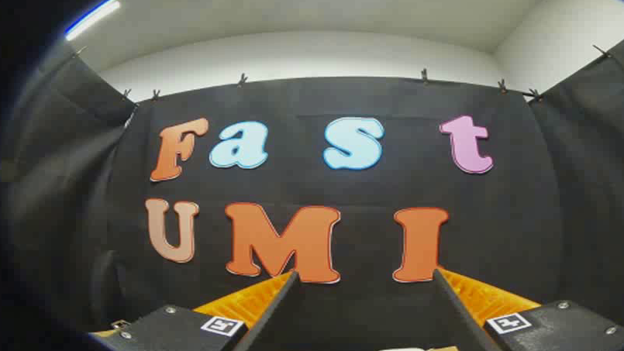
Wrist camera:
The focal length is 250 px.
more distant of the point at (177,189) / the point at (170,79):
the point at (170,79)
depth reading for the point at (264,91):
105.4 cm
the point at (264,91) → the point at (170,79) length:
170.3 cm
